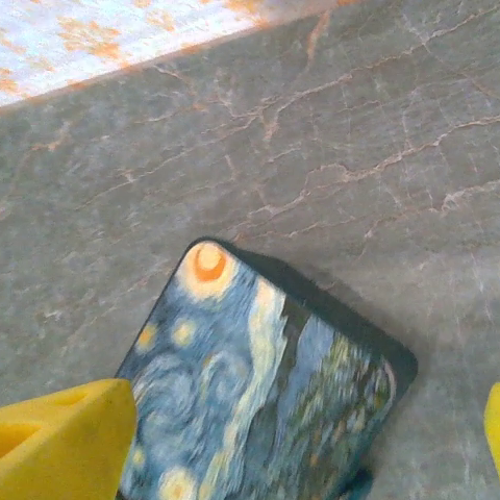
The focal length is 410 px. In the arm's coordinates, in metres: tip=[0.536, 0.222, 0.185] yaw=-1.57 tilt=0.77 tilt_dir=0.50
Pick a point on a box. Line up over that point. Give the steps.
Box: pixel (265, 384)
Spot straight below the gripper: (395, 369)
Offset right in the image ≈ -0.060 m
Offset up in the image ≈ -0.009 m
Image right, in the arm's axes = (cos(yaw), sin(yaw)) = (cos(-1.57), sin(-1.57)) = (0.001, -1.000)
Image up, in the arm's axes = (-sin(yaw), cos(yaw)) = (1.000, 0.001)
Move = offset right × image right + offset up × image up = -0.060 × (0.001, -1.000) + (-0.009) × (1.000, 0.001) = (-0.009, 0.060) m
Target = tip + move = (0.536, 0.222) + (-0.009, 0.060) = (0.527, 0.282) m
Length of the move = √((-0.009)² + 0.060²) = 0.061 m
Already lined up (within 0.02 m)? 0.061 ≥ 0.02, so no
